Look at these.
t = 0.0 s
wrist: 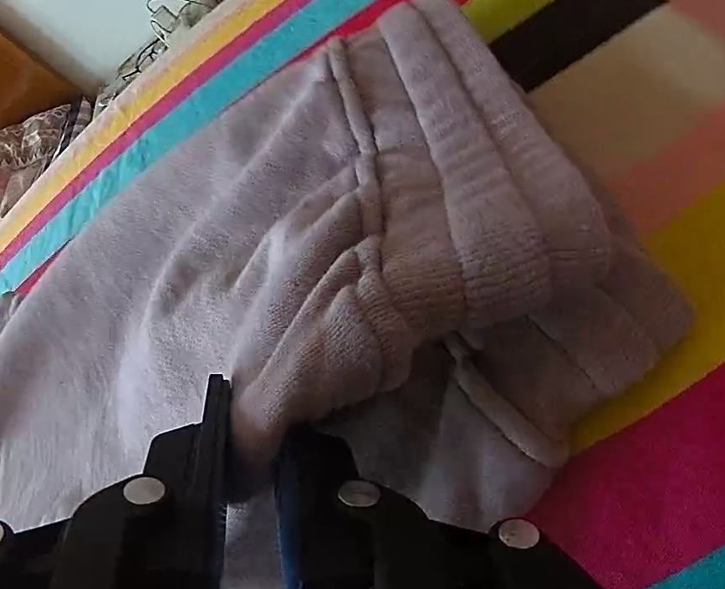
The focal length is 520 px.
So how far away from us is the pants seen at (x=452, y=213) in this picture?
117mm
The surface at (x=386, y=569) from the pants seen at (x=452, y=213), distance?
78mm
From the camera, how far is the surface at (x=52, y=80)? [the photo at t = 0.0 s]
1332mm
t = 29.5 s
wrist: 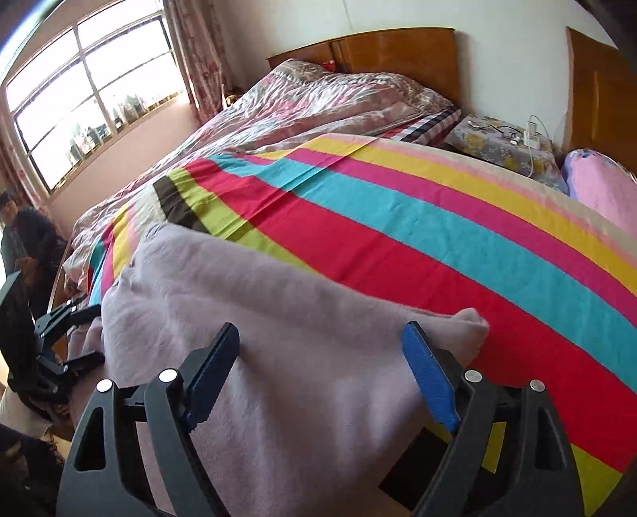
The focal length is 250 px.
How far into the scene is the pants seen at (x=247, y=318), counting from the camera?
136mm
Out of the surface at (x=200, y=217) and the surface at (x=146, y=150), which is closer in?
the surface at (x=200, y=217)
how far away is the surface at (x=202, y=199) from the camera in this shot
348mm
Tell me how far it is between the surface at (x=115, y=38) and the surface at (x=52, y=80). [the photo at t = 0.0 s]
254mm
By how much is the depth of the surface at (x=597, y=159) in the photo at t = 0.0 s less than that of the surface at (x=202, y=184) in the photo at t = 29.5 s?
245mm
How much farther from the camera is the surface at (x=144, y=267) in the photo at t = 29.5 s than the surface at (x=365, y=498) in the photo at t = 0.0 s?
101mm
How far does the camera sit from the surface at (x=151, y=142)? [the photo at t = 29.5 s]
1605mm
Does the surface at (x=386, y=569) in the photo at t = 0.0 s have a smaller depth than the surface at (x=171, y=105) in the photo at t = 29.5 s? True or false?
true
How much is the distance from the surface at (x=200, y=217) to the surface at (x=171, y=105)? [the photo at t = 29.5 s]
2212mm
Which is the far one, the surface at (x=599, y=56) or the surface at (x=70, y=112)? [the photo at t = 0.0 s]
the surface at (x=70, y=112)
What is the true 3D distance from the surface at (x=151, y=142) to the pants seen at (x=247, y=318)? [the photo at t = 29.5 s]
2343mm
